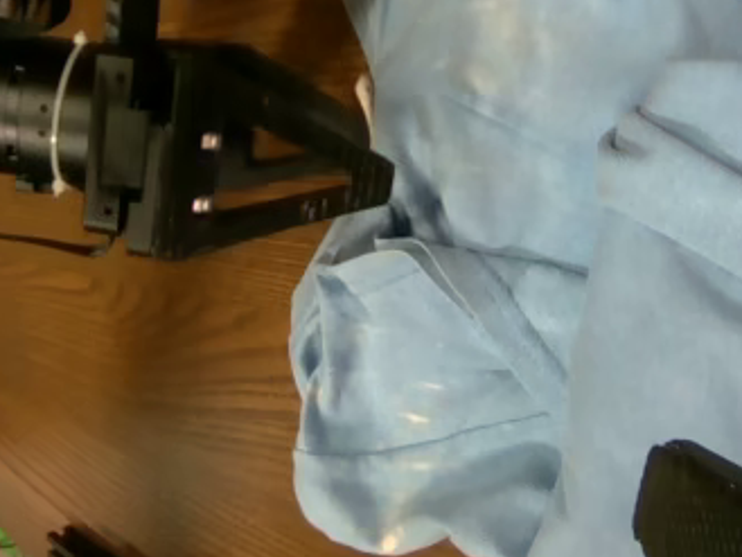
[INFO] the blue cloth at column 693, row 246 forward distance from tips along the approach axis: 9.7 centimeters
[INFO] the blue cloth at column 693, row 246 horizontal side vs hand: right
